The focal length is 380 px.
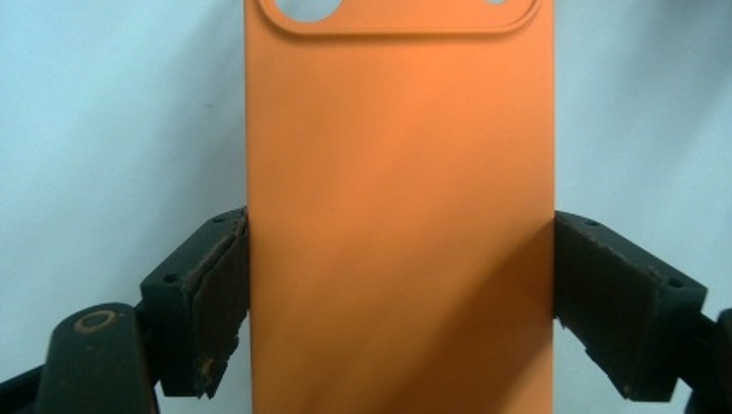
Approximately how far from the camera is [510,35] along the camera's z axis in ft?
0.258

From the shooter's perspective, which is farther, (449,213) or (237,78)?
(237,78)

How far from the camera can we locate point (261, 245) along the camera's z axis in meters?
0.080

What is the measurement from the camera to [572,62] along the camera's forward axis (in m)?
0.160

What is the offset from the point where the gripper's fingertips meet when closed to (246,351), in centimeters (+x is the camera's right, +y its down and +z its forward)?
(-5.2, 4.3, 1.8)

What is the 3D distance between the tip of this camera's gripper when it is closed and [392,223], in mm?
34

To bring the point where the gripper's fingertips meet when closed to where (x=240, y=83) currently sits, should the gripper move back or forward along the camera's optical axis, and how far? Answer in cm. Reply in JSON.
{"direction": "forward", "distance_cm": 3.2}

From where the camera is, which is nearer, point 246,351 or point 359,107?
point 359,107

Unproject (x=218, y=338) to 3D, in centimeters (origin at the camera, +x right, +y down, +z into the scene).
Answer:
(-2.7, 2.4, 6.9)

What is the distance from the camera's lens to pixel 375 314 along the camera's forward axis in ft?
0.263

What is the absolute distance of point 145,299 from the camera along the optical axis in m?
0.060

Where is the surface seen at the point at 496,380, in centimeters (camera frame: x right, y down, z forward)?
(2.9, 3.8, 8.2)

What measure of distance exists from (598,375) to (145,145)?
7.81 inches

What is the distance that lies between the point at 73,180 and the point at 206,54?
0.068 meters

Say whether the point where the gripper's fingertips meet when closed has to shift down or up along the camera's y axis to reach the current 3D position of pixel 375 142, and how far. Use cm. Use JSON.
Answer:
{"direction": "up", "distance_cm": 2.1}

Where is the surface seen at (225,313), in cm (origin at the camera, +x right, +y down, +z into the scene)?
(-2.7, 2.0, 7.1)

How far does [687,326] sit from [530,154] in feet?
0.132

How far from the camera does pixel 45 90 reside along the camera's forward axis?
0.139 meters

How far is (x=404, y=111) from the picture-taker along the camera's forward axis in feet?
0.259

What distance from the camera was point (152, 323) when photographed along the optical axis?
0.060m

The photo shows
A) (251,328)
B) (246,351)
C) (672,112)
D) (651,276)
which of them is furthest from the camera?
(672,112)

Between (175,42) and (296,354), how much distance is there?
5.12 inches

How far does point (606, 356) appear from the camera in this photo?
0.069m

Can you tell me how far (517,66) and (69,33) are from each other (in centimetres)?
16.2

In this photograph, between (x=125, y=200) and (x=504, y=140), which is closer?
(x=504, y=140)

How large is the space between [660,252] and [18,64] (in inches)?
10.41

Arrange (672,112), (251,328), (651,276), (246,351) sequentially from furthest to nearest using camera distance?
(672,112), (246,351), (251,328), (651,276)
